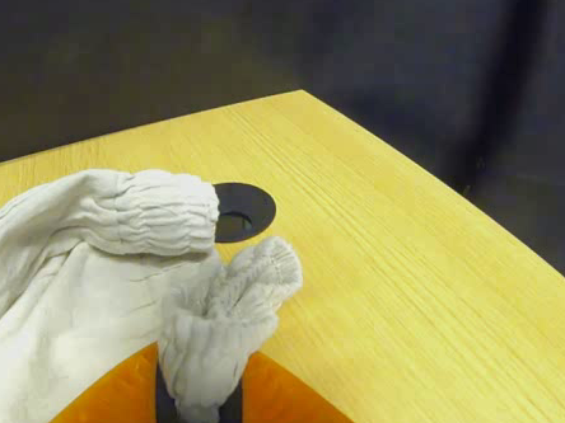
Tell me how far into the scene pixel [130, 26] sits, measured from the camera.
23.0 centimeters
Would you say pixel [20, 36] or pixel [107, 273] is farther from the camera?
Pixel [20, 36]
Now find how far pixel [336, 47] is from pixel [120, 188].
27.2 centimeters
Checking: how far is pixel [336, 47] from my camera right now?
33.6 centimeters
